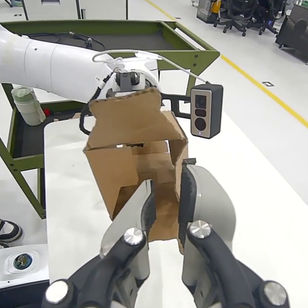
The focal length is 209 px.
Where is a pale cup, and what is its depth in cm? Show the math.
Position in the image: (27, 107)
Endpoints: (18, 110), (37, 100)
Size in pixels = √((37 - 18)² + (110 - 100)²) = 21 px
True size ≈ 8.3 cm
Distance = focal length · true size / size in pixels = 209 · 8.3 / 21 = 82.6 cm
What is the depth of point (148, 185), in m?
0.118
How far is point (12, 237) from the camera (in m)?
0.928
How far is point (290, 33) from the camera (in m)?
3.376
